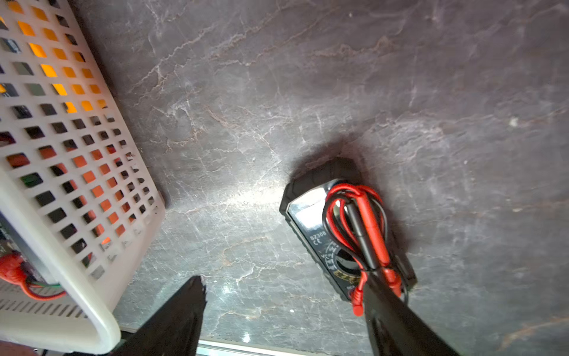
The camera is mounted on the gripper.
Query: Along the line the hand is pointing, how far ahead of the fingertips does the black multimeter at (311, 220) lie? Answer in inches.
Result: 2.2 inches
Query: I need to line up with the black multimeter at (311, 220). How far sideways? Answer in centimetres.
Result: Right by 2.1 centimetres
